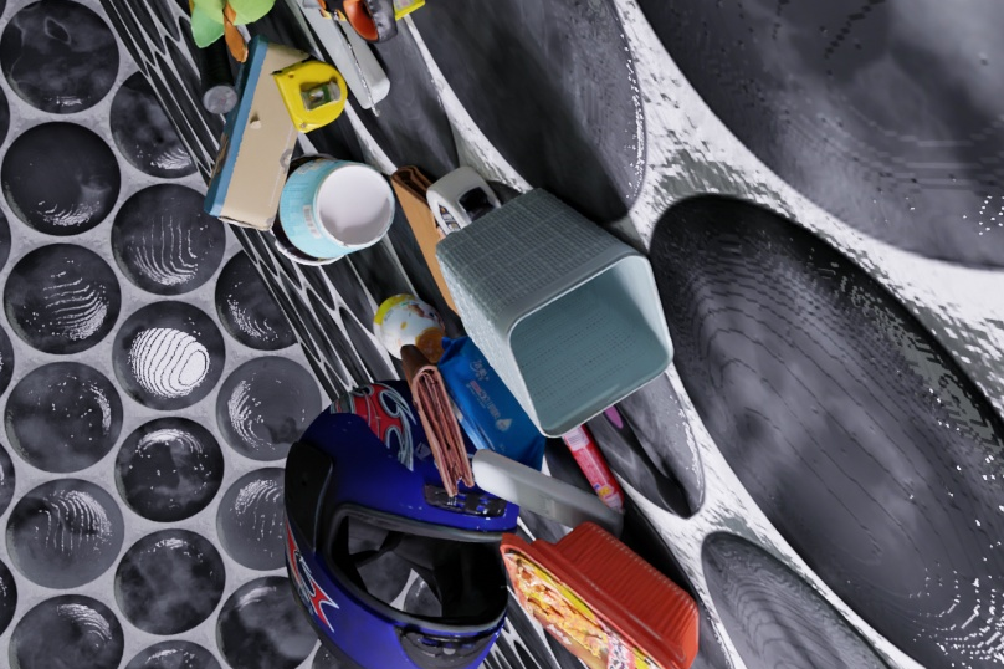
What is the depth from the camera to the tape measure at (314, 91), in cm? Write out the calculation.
Edge pixels: (301, 60), (329, 124)
Real size across the line of sight ≈ 5.9 cm
Apparent size = √((329 − 301)² + (124 − 60)²) = 70 px
Focal length ≈ 1140 px
Distance = focal length × real size / apparent size = 1140 × 5.9 / 70 = 96.1 cm
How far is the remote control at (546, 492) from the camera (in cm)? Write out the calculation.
Edge pixels: (471, 465), (622, 529)
Real size across the line of sight ≈ 13.8 cm
Apparent size = √((622 − 471)² + (529 − 465)²) = 164 px
Distance = focal length × real size / apparent size = 1140 × 13.8 / 164 = 95.9 cm
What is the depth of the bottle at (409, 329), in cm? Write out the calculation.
Edge pixels: (373, 328), (444, 328)
Real size across the line of sight ≈ 7.2 cm
Apparent size = 444 − 373 = 71 px
Distance = focal length × real size / apparent size = 1140 × 7.2 / 71 = 115.6 cm
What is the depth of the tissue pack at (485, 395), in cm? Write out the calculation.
Edge pixels: (445, 338), (541, 470)
Real size across the line of sight ≈ 14.9 cm
Apparent size = √((541 − 445)² + (470 − 338)²) = 163 px
Distance = focal length × real size / apparent size = 1140 × 14.9 / 163 = 104.2 cm
